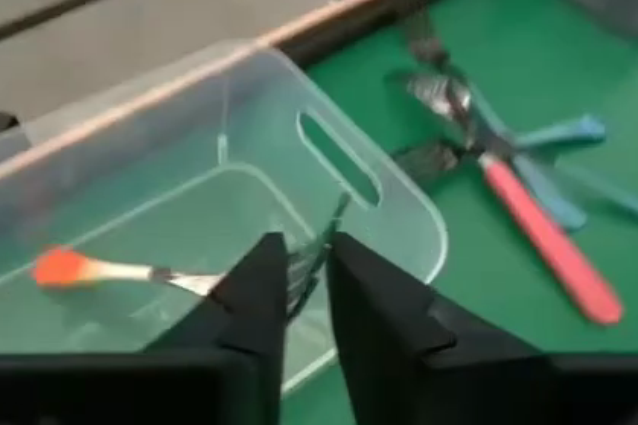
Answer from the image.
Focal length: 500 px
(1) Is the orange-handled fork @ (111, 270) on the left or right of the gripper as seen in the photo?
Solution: Hmm, left.
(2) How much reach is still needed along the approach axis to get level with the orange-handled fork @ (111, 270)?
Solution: I'd say 11.3 centimeters.
